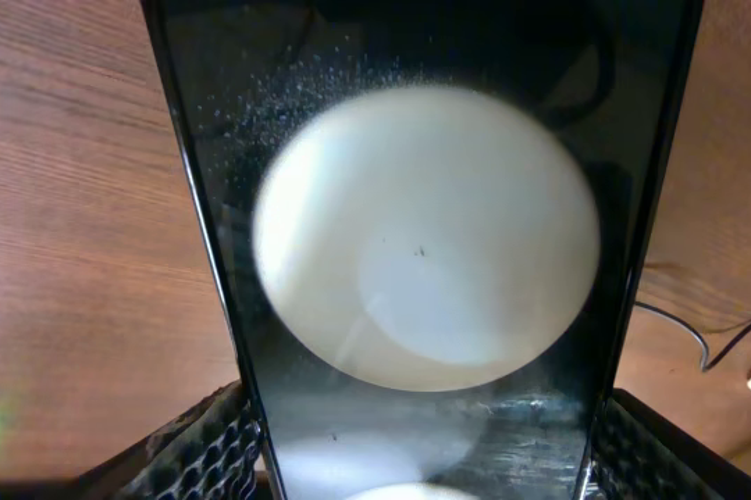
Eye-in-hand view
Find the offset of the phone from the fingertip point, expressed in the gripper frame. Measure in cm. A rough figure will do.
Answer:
Left by 2 centimeters; up by 7 centimeters; back by 1 centimeter
